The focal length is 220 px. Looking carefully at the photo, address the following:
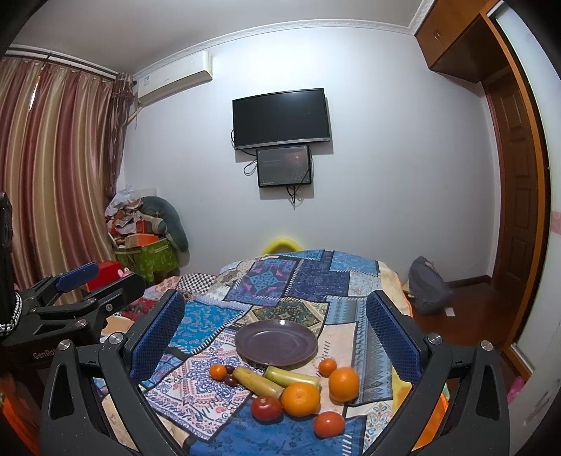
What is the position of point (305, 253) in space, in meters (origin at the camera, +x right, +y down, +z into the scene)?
(0.136, 0.091, 0.948)

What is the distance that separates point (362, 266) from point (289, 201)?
36.67 inches

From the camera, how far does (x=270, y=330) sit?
526mm

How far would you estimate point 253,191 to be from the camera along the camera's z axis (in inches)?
65.30

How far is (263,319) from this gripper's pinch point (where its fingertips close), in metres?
0.503

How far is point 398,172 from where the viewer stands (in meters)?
1.416

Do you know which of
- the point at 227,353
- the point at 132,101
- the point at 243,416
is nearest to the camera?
the point at 243,416

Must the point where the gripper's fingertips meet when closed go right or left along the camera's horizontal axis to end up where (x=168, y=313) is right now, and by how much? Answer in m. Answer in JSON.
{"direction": "left", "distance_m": 0.054}

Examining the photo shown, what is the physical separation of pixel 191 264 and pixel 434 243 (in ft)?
7.072

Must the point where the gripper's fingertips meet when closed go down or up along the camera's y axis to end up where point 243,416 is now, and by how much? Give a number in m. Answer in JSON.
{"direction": "down", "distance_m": 0.255}

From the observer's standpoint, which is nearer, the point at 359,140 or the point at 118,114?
the point at 359,140

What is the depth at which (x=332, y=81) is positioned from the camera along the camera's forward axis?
4.466ft

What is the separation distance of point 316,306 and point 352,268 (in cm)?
24.8

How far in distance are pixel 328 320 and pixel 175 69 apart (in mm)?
2222

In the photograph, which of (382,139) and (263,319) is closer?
(263,319)

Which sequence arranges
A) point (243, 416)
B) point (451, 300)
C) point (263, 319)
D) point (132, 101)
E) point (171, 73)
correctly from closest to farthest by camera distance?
point (243, 416) → point (263, 319) → point (451, 300) → point (171, 73) → point (132, 101)

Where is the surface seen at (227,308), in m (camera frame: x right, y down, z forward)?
(-0.154, 0.247, 0.666)

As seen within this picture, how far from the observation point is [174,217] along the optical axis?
1.704m

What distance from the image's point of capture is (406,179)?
4.631ft

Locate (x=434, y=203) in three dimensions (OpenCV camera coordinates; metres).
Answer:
(1.298, -0.235, 1.396)

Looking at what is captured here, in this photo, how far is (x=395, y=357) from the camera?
0.079 m

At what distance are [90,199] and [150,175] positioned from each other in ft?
2.149

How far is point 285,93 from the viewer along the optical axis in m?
1.394

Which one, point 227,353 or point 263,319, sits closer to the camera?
point 227,353

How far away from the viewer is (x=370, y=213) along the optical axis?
4.997ft

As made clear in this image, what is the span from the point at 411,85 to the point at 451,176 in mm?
834

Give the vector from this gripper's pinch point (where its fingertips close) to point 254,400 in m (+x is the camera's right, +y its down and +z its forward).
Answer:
(-0.032, 0.229, 0.140)
